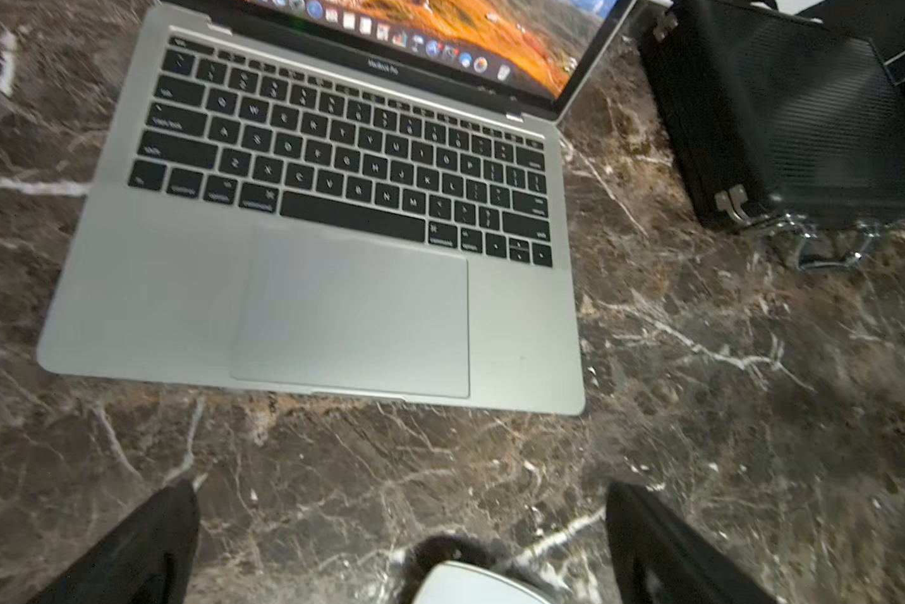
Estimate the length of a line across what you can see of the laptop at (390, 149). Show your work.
True size ≈ 30.2 cm
Opposite edges: (118, 103), (561, 179)
Size in pixels = sqrt((561 - 118)^2 + (179 - 103)^2) = 449 px
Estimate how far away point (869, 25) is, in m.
0.55
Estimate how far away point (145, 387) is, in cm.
20.9
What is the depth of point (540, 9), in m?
0.29
